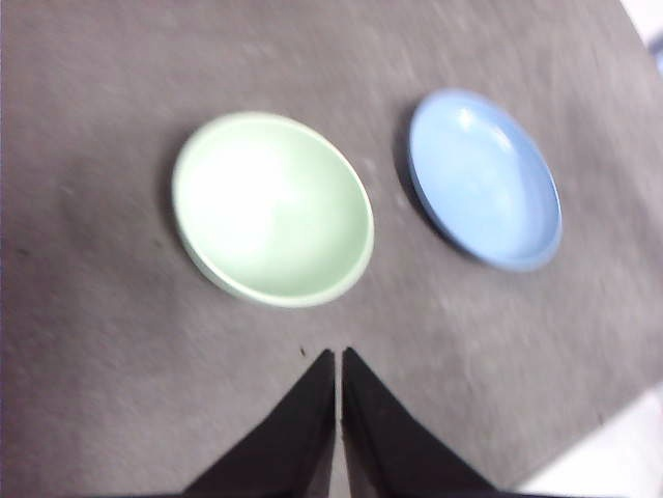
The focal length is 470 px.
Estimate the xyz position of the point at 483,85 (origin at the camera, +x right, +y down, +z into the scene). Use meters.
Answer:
(0.177, -0.202, 0.581)

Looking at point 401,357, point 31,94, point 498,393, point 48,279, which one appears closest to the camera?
point 48,279

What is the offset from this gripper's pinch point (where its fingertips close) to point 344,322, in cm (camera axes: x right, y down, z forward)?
(0.3, 2.6, 23.7)

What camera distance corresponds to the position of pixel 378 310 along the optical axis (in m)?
0.379

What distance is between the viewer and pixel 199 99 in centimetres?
37.0

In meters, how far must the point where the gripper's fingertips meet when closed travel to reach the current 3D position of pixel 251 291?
0.154

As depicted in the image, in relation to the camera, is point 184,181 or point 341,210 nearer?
point 184,181

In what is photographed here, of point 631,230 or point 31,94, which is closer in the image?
point 31,94

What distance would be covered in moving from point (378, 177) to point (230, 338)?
0.206 m

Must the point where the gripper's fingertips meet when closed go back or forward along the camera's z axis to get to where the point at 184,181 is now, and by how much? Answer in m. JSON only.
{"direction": "forward", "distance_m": 0.164}

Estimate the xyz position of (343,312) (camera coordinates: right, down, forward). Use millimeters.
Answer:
(3, 49, 363)

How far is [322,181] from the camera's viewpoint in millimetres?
357

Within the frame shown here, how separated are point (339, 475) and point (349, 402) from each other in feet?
0.804

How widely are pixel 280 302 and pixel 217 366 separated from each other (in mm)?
67

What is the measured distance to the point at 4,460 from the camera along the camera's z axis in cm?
23.4

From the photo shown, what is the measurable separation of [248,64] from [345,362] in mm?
359

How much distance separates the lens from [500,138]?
53.4 centimetres

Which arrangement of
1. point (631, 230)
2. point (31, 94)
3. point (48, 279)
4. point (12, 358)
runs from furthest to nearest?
point (631, 230)
point (31, 94)
point (48, 279)
point (12, 358)

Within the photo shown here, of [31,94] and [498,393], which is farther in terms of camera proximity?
[498,393]

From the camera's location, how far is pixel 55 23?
33.3cm

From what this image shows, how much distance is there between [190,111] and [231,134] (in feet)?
0.234

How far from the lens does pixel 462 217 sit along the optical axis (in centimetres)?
46.6

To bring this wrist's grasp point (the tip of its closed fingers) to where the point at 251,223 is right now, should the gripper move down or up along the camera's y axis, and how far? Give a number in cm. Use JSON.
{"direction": "up", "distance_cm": 4.9}

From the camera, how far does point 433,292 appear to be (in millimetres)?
416

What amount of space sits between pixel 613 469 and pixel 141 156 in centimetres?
49.6

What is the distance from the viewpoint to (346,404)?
0.105 m

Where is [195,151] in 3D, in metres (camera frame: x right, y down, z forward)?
(-0.089, -0.060, 0.291)
